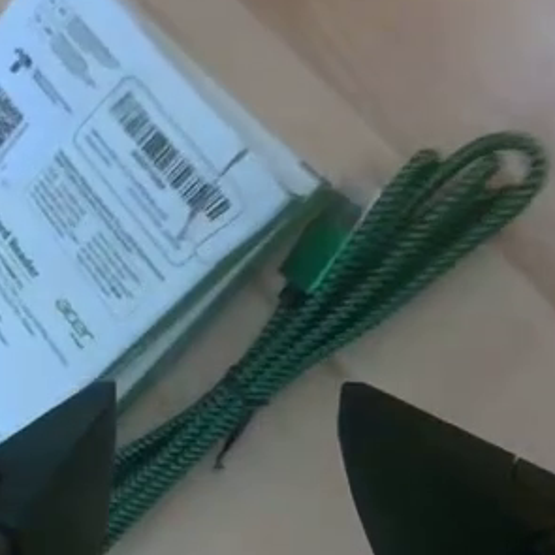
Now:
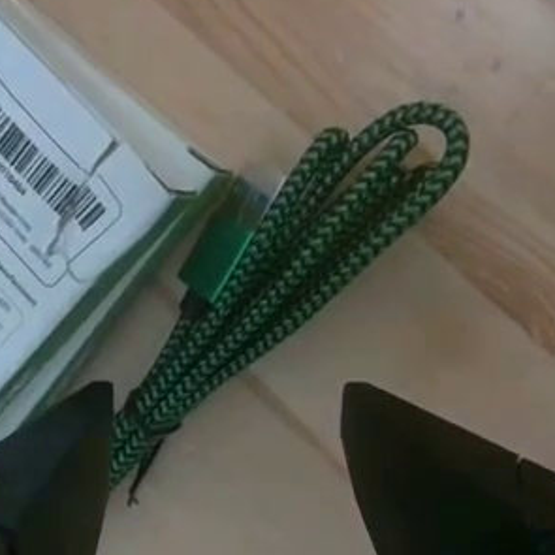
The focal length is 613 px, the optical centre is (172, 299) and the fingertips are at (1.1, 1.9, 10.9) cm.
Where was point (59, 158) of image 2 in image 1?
[195, 161]
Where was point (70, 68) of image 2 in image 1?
[209, 90]
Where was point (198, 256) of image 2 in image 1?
[297, 254]
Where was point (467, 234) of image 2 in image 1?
[540, 248]
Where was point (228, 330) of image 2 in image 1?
[324, 316]
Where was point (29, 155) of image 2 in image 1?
[169, 157]
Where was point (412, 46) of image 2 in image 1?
[500, 85]
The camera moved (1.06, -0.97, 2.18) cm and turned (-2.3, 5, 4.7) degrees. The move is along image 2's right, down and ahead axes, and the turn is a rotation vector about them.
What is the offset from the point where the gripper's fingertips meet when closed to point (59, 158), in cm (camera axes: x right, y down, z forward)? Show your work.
Same point in image 1: (195, 161)
Lens distortion: small
With the camera's turn undone = (195, 161) rotated by (2.3, -5, -4.7) degrees = (129, 135)
Disparity in x = 129 − 59 = 70 px
Pixels from centre = 129 − 172 = -43 px
Depth = (focal length × move right − pixels from centre × move ahead) / disparity = (613 × 1.06 − (-43) × 2.18) / 70 = (649.78 − (-93.74)) / 70 = 743.52 / 70 = 10.6 cm
Right of the camera = (x − centre x) × depth / focal length = (59 − 172) × 10.6 / 613 = -2.0 cm
Down from the camera = (y − centre y) × depth / focal length = (158 − 299) × 10.6 / 613 = -2.4 cm
From the fingertips = (right, down, depth) − fingertips = (-2.0, -2.4, 10.6) − (1.1, 1.9, 10.9) = (-3.1, -4.3, -0.3) cm
Would closing now pinch that exact spot? no
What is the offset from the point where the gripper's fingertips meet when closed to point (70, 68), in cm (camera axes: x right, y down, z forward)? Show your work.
Same point in image 1: (209, 90)
Lens distortion: small
With the camera's turn undone = (209, 90) rotated by (2.3, -5, -4.7) degrees = (137, 62)
Disparity in x = 137 − 70 = 67 px
Pixels from centre = 137 − 172 = -35 px
Depth = (focal length × move right − pixels from centre × move ahead) / disparity = (613 × 1.06 − (-35) × 2.18) / 67 = (649.78 − (-76.3)) / 67 = 726.08 / 67 = 10.8 cm
Right of the camera = (x − centre x) × depth / focal length = (70 − 172) × 10.8 / 613 = -1.8 cm
Down from the camera = (y − centre y) × depth / focal length = (68 − 299) × 10.8 / 613 = -4.1 cm
From the fingertips = (right, down, depth) − fingertips = (-1.8, -4.1, 10.8) − (1.1, 1.9, 10.9) = (-2.9, -6.0, -0.1) cm
Would closing now pinch that exact spot? no
